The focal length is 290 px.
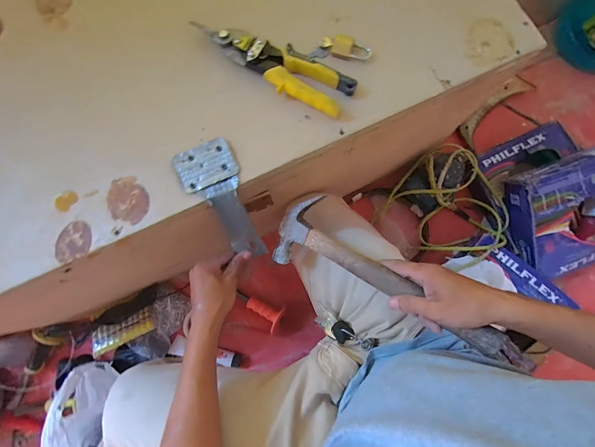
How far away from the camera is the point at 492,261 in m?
0.68

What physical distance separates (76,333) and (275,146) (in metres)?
0.67

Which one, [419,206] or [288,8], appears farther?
[419,206]

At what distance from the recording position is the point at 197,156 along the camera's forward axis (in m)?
0.38

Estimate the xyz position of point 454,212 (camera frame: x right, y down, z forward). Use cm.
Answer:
(43.9, -3.1, 80.3)

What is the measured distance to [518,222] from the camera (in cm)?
69.3

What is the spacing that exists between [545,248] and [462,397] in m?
0.63

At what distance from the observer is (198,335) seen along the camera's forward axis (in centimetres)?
37.6

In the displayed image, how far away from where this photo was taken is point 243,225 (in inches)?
16.61

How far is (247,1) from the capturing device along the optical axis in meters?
0.59

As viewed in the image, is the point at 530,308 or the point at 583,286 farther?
the point at 583,286

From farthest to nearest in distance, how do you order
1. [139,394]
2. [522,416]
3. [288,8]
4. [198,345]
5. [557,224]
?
[557,224] → [288,8] → [139,394] → [198,345] → [522,416]

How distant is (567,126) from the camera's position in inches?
34.87

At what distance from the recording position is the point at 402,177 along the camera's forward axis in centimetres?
73.5

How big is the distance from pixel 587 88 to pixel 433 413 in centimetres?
113.9

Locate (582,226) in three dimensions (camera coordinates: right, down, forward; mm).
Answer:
(725, 6, 732)

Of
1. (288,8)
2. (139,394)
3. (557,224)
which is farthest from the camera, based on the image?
(557,224)

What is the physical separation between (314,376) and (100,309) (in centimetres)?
56.9

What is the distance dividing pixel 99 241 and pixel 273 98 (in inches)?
11.67

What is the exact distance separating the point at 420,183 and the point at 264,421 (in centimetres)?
61.1

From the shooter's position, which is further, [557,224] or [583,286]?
[583,286]

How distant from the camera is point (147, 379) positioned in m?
0.43

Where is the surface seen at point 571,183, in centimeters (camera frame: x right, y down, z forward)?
(60.2, -8.8, 63.1)
